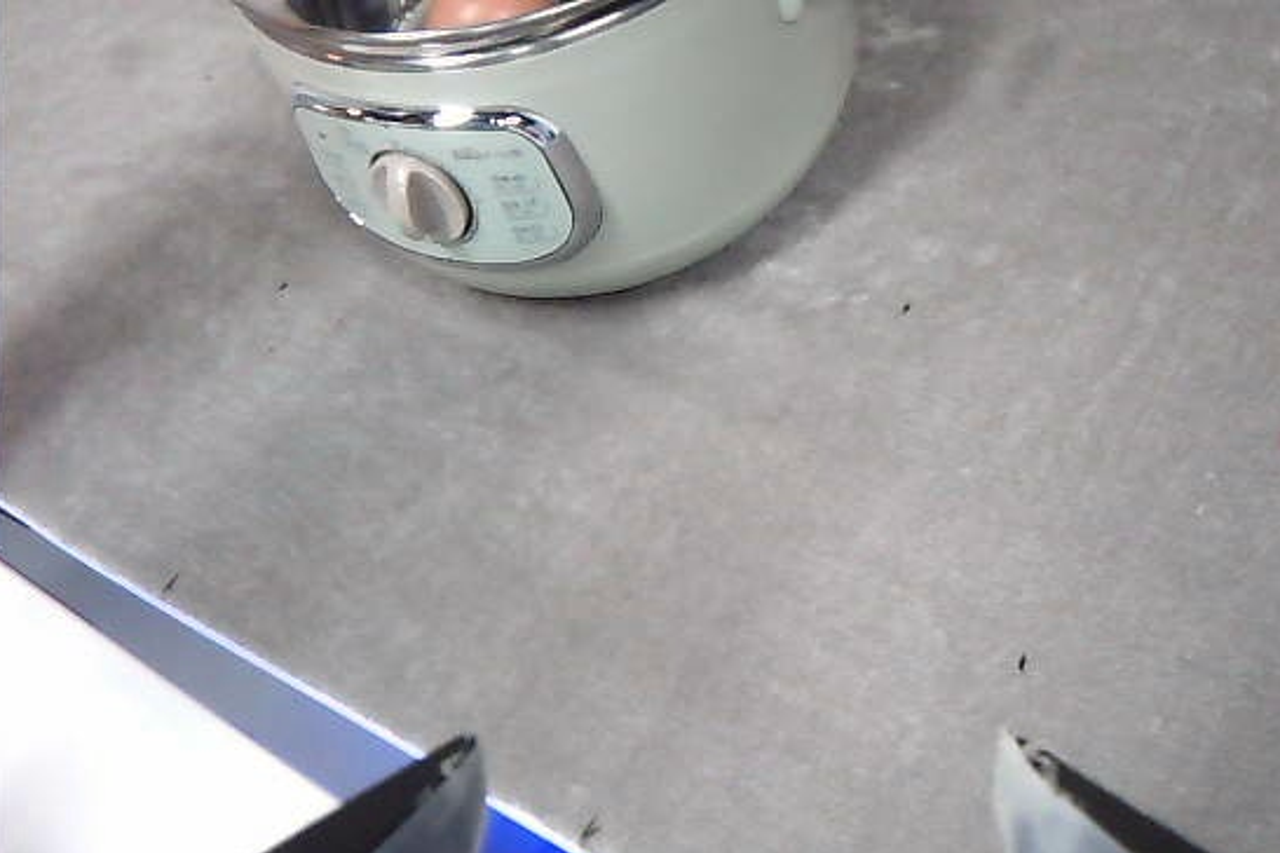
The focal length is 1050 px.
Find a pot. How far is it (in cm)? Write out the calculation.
Location: (673, 141)
Edge pixels: (310, 149), (819, 149)
Span in the image = 819 - 310 = 509 px
Real span ≈ 20.2 cm
Distance = focal length * real span / span in the image = 1050 * 20.2 / 509 = 41.7 cm
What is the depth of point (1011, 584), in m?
0.379
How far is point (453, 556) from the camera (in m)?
0.423
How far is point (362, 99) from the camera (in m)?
0.372
